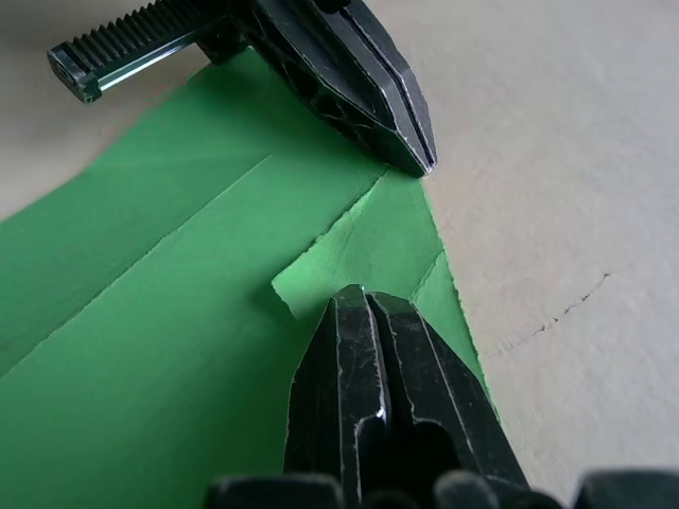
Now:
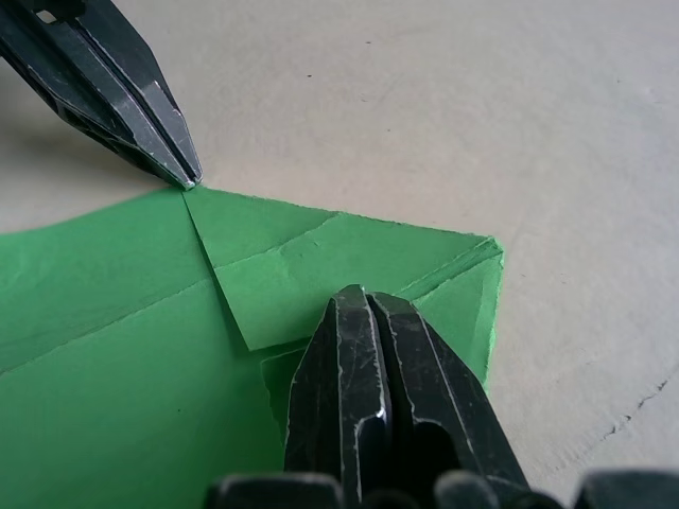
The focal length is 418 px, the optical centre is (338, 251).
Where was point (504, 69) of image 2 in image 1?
[479, 43]
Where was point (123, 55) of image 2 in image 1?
moved
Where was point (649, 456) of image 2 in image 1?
[569, 350]
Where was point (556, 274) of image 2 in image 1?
[507, 208]
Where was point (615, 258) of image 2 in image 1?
[559, 200]
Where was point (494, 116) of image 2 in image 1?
[467, 79]
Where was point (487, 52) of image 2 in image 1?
[465, 27]
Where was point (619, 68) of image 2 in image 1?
[577, 52]
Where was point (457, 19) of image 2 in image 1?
out of view
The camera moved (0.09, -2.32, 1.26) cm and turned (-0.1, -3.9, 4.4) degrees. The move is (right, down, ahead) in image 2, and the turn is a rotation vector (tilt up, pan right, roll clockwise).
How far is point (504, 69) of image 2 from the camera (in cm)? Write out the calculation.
Match in image 1: (479, 43)
Lens distortion: small
With the camera's turn undone = (479, 43) rotated by (0.1, 3.9, -4.4) degrees = (495, 25)
Parallax in y = 25 − 69 = -44 px
Pixels from centre = 25 − 251 = -226 px
Depth = (focal length × move down − pixels from centre × move ahead) ÷ parallax = (418 × (-2.32) − (-226) × 1.26) ÷ (-44) = (-969.76 − (-284.76)) ÷ (-44) = -685 ÷ (-44) = 15.6 cm
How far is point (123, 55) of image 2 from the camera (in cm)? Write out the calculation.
Match in image 1: it moved, so can't triangulate
Estimated depth ≈ 11.6 cm
